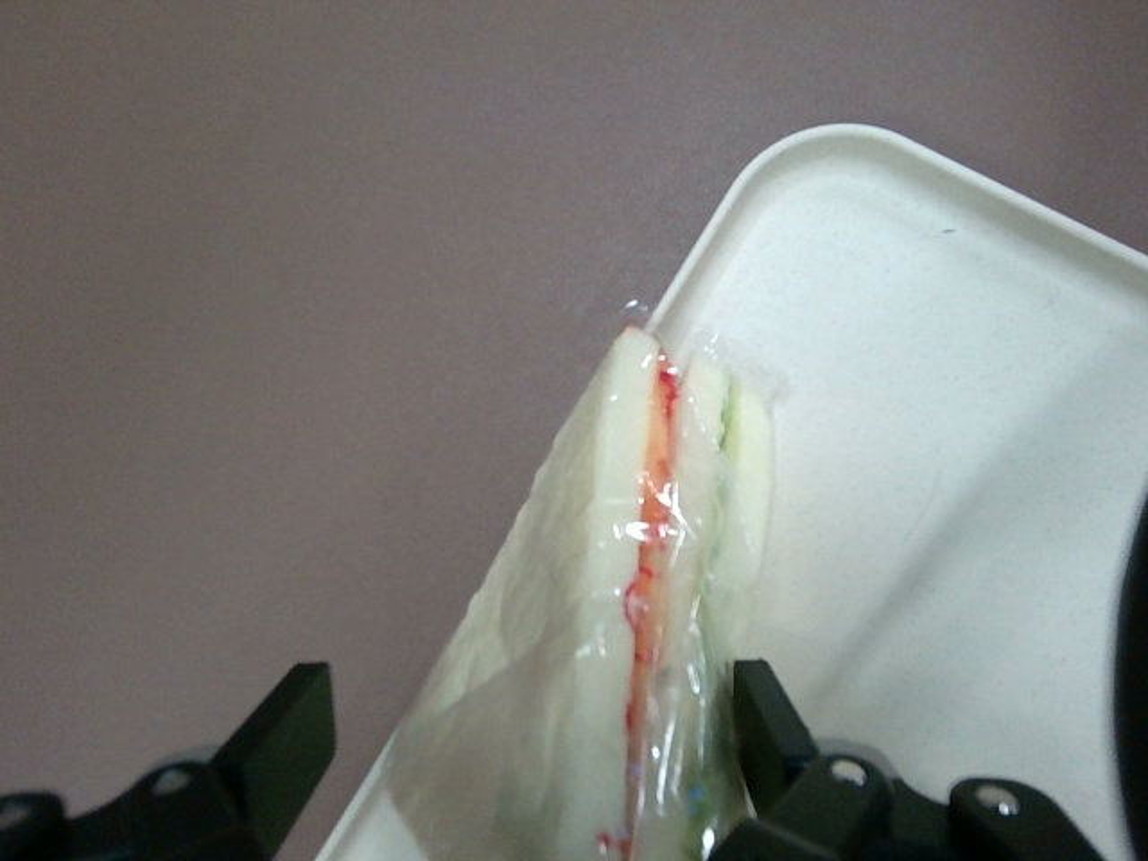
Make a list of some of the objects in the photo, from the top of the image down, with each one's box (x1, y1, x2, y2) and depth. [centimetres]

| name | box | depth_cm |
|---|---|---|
| white tray | [651, 126, 1148, 859] | 19.2 |
| wrapped sandwich | [386, 328, 771, 861] | 13.2 |

